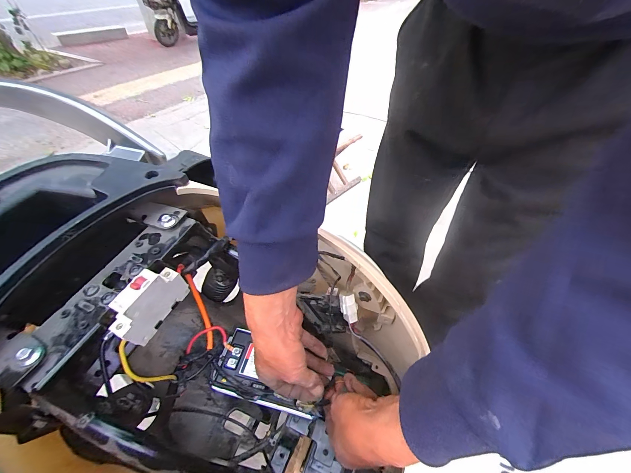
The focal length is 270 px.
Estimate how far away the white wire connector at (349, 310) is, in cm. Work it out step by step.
Opposite edges: (343, 291), (349, 324)
Physical span: about 4.8 cm
Span in the image = sqrt((349 - 343)^2 + (324 - 291)^2) = 34 px
Depth = focal length * physical span / span in the image = 270 * 4.8 / 34 = 38.1 cm
